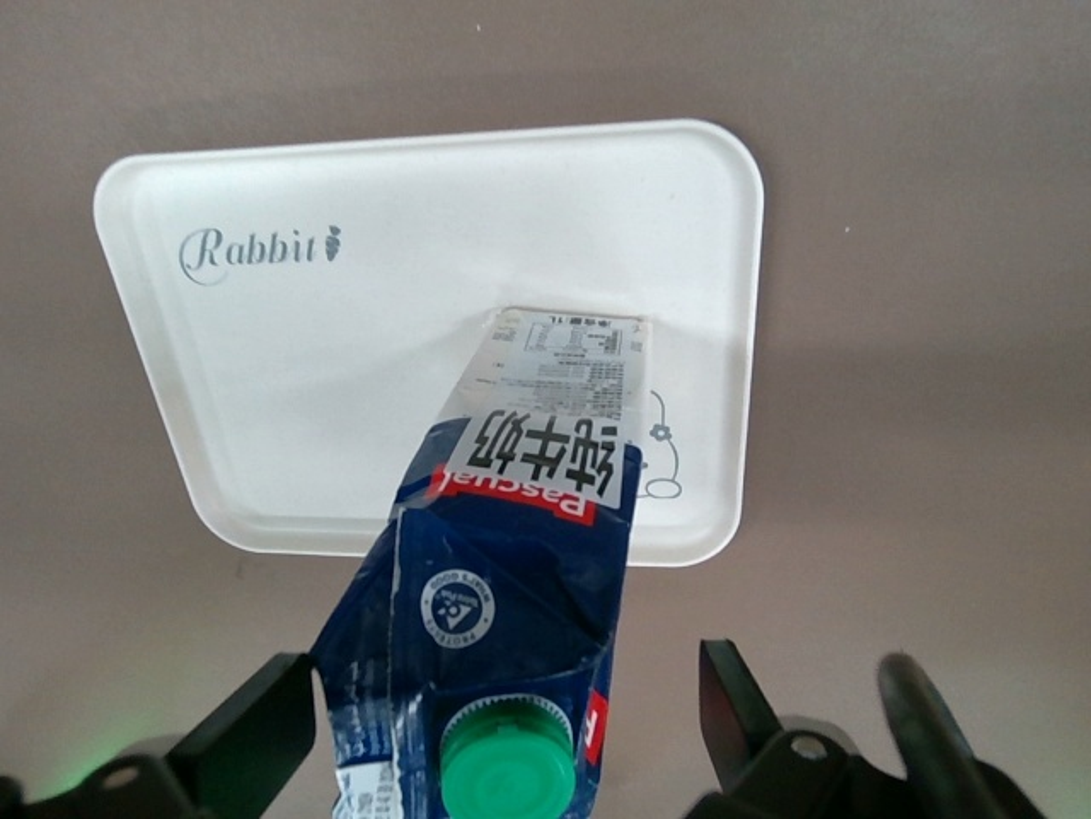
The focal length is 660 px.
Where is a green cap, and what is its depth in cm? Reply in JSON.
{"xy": [496, 772], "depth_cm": 12.0}
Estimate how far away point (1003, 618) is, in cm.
35.5
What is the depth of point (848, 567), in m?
0.353
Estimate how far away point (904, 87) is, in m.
0.254
